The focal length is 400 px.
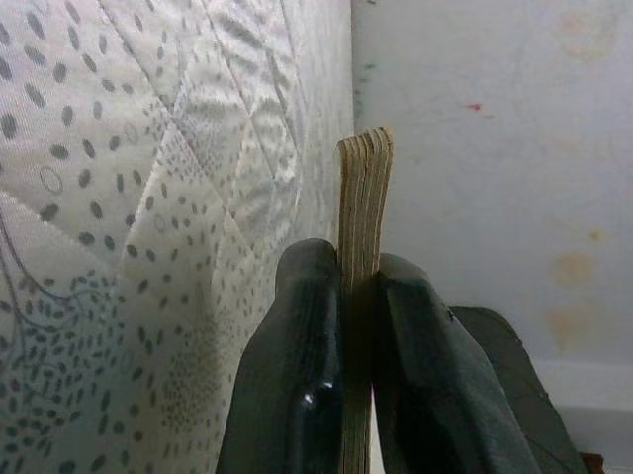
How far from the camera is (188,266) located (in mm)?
213

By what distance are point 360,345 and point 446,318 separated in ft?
0.075

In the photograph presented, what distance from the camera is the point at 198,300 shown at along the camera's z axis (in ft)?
0.736

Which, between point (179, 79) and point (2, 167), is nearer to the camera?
point (2, 167)

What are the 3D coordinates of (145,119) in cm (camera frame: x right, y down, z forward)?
(-7.8, -5.2, 17.8)

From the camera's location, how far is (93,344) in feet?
0.485

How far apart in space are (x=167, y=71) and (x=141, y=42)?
21 millimetres

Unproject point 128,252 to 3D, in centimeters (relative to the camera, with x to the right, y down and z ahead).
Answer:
(-7.9, 0.7, 16.6)

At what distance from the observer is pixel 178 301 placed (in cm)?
20.4

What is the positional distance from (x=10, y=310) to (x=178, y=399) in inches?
4.19

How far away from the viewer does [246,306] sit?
0.975 ft

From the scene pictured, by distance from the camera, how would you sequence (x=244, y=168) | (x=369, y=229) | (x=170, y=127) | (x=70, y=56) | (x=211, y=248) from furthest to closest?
(x=244, y=168) > (x=211, y=248) > (x=170, y=127) > (x=70, y=56) > (x=369, y=229)

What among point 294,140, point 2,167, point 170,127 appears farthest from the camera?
point 294,140

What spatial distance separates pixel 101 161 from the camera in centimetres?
15.2

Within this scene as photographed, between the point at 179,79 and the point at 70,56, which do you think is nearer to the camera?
the point at 70,56

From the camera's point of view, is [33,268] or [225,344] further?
[225,344]

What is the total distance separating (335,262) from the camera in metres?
0.086

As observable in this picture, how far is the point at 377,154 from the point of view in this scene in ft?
0.266

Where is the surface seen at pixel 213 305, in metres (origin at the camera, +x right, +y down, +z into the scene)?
(-0.065, 0.042, 0.243)

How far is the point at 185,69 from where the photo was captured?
8.32 inches

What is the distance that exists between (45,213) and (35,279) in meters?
0.021

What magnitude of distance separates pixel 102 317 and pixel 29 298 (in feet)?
0.108
